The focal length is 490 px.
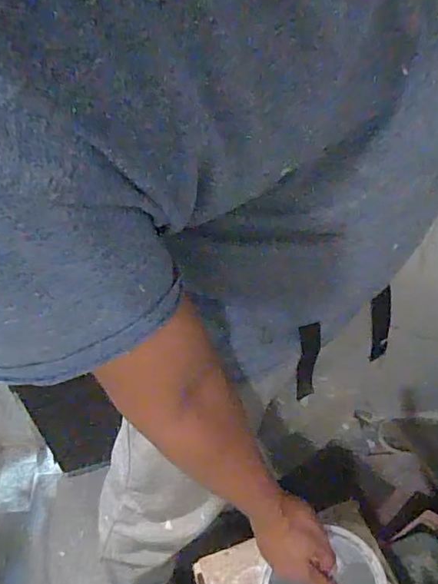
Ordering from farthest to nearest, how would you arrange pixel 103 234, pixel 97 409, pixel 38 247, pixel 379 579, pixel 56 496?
pixel 56 496 > pixel 97 409 > pixel 379 579 > pixel 103 234 > pixel 38 247

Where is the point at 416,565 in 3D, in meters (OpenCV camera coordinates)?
(0.462, 0.645, 1.043)

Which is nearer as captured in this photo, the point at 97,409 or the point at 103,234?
the point at 103,234

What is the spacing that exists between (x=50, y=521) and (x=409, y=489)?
2.992 feet

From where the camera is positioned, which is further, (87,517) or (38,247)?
(87,517)

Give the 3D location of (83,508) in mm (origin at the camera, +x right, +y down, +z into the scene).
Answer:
(-341, 554, 1231)

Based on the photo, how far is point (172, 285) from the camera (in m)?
0.289

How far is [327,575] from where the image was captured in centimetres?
54.3

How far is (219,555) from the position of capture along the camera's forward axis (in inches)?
32.22

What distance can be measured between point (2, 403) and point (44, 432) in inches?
5.01

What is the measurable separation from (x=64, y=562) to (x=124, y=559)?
1.292 ft

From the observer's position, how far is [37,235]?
7.98 inches

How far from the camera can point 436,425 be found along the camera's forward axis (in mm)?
1244

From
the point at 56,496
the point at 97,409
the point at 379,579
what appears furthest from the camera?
the point at 56,496

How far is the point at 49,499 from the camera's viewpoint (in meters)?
1.246

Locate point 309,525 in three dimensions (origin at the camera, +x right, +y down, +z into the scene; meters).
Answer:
(0.103, 0.268, 0.525)

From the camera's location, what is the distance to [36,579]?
1108 millimetres

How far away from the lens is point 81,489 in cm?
126.1

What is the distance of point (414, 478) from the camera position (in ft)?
3.910

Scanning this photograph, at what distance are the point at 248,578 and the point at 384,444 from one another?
0.654m

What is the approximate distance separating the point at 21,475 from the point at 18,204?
1.271 meters

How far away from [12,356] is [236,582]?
711mm
